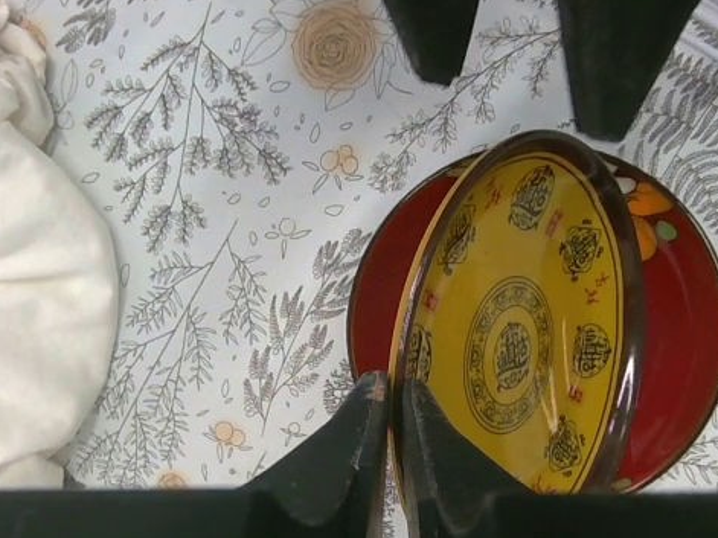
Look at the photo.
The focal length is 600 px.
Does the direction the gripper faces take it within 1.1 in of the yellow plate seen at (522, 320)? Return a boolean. False
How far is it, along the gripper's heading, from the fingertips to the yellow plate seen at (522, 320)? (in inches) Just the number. 2.1
